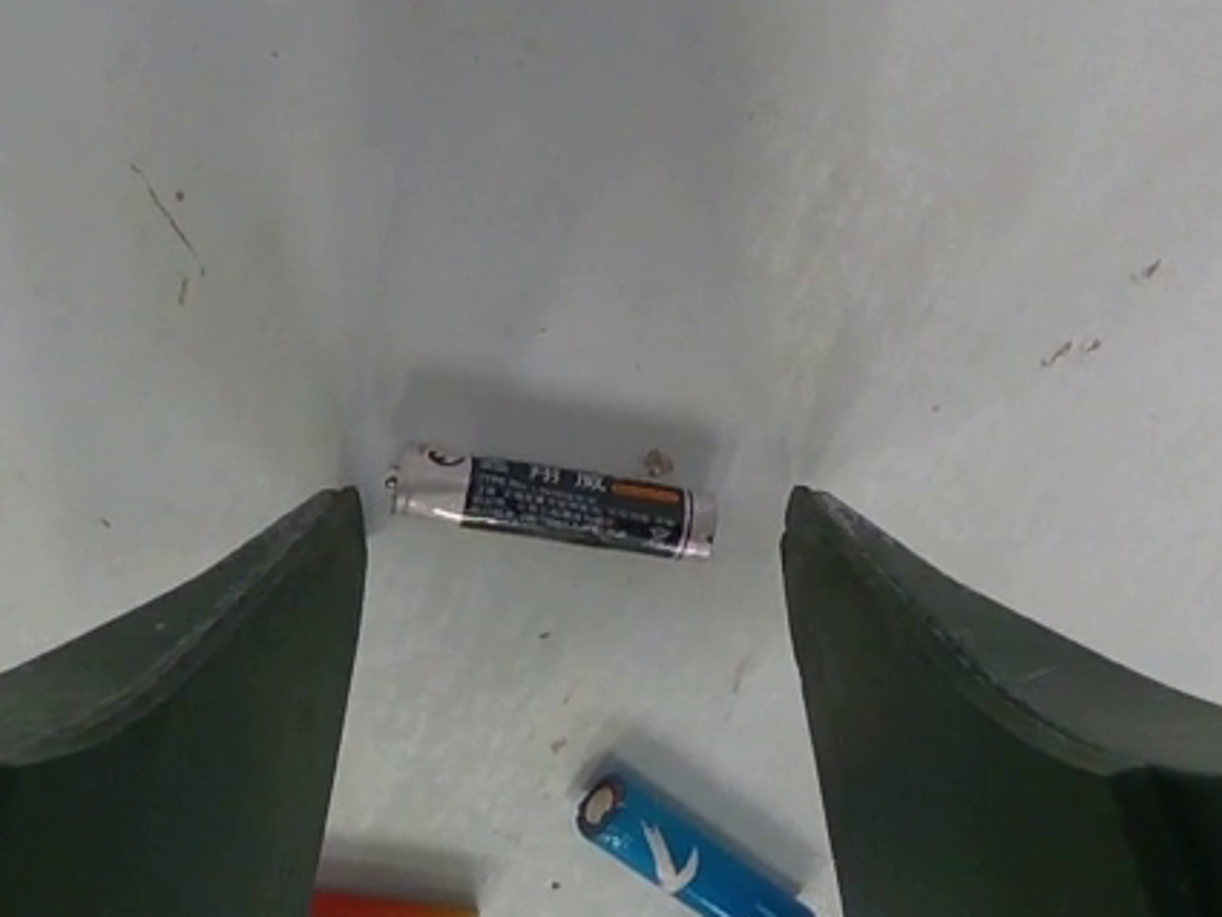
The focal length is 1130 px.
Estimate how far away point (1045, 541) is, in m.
0.164
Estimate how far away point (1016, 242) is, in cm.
14.8
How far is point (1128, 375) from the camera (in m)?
0.156
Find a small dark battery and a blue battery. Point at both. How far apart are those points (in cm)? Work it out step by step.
Small dark battery: pixel (481, 492), depth ≈ 14.6 cm
Blue battery: pixel (628, 814), depth ≈ 16.5 cm
Gap across the image ≈ 5.3 cm
Depth gap = 16.5 − 14.6 = 1.9 cm
Straight-line distance = √(gap across the image² + depth gap²) = √(5.3² + 1.9²) = 5.6 cm
